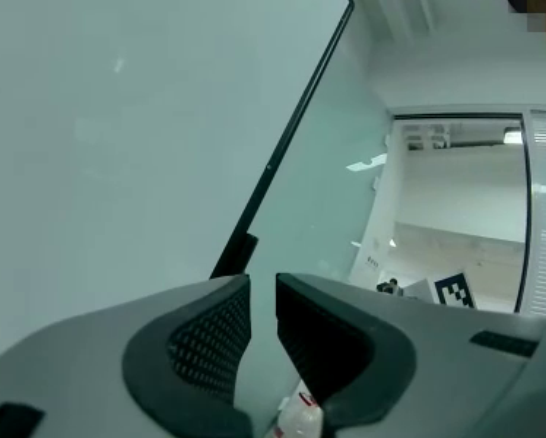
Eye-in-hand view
Prompt: Depth of the spot at pixel <336, 120> from the viewer? Use inches.
Response: ~41 in

Prompt: Depth of the spot at pixel <70, 56> from the viewer? Use inches.
Response: ~4 in

Prompt: Depth of the spot at pixel <250, 235> from the viewer? Use inches.
Response: ~11 in

Prompt: Depth of the spot at pixel <75, 136> from the viewer? Use inches.
Response: ~5 in

Prompt: Depth of the spot at pixel <158, 241> from the viewer? Use inches.
Response: ~8 in

Prompt: Depth of the spot at pixel <113, 145> from the viewer? Use inches.
Response: ~6 in

Prompt: how far apart the spot at pixel <70, 56> and the spot at pixel <336, 120>
Use inches.
Response: ~44 in

